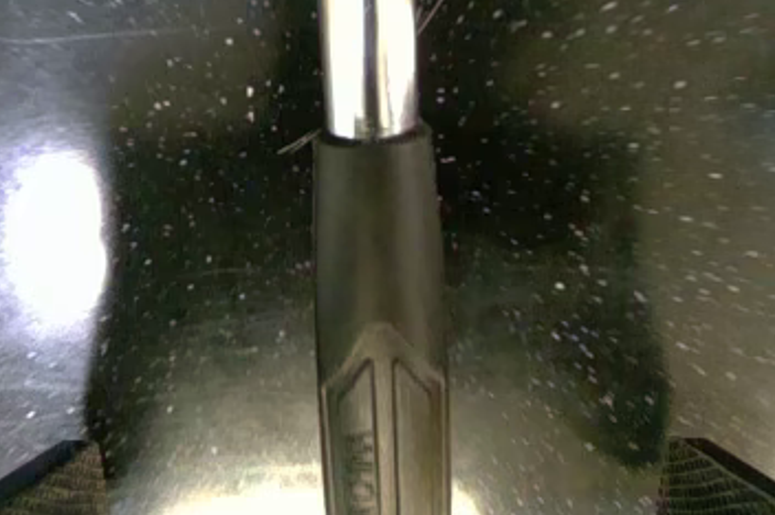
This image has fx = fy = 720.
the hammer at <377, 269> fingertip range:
0.036 meters
